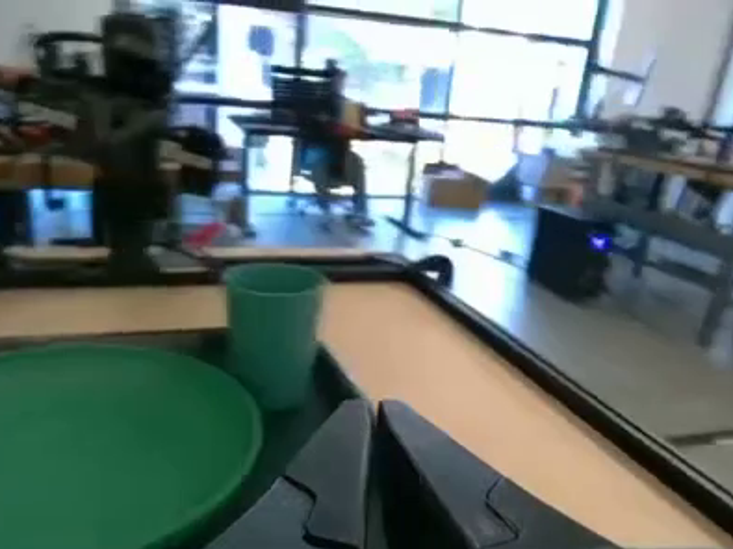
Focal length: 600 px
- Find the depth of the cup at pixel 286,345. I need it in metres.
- Approx. 0.438 m.
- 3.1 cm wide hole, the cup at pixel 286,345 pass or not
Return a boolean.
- False
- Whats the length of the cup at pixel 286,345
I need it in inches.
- Approx. 4.6 in.
